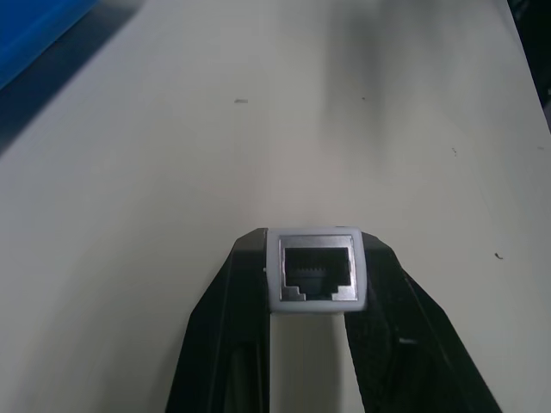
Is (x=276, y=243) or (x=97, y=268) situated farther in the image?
(x=97, y=268)

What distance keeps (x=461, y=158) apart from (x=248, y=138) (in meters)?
0.099

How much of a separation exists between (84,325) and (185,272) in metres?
0.031

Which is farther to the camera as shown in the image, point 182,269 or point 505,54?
point 505,54

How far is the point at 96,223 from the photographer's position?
0.109m

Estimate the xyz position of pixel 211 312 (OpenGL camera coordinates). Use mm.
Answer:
(-12, -20, -64)

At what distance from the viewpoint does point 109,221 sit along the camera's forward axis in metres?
0.110

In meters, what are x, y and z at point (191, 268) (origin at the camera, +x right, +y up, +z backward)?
(-0.026, -0.019, -0.107)

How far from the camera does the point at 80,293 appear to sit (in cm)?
9.8

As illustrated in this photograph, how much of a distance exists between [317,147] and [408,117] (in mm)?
55

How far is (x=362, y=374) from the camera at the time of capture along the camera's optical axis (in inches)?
3.04

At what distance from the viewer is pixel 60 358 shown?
8.9 centimetres

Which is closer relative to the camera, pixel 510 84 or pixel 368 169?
pixel 368 169

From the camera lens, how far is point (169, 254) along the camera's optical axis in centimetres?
10.8

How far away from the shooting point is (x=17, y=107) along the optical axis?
0.125 meters

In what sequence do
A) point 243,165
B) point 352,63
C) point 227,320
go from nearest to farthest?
point 227,320
point 243,165
point 352,63

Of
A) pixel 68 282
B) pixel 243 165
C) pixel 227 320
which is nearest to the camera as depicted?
pixel 227 320

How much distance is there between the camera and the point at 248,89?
151mm

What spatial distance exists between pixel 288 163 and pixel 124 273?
71mm

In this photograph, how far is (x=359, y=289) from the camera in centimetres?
7.2

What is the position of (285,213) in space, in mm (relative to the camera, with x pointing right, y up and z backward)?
(4, -2, -123)
